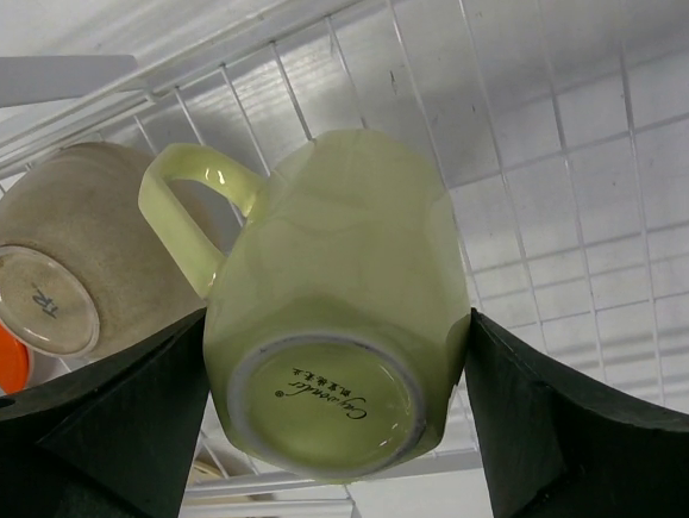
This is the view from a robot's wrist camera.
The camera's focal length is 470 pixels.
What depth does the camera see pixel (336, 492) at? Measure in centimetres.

30.5 centimetres

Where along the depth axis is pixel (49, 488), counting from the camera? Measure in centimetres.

7.0 centimetres

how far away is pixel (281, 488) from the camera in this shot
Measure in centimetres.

32.1 centimetres

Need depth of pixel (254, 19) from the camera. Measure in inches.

9.4 inches

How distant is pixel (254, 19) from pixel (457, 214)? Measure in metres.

0.149 metres

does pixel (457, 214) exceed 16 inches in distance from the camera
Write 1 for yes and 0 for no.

0

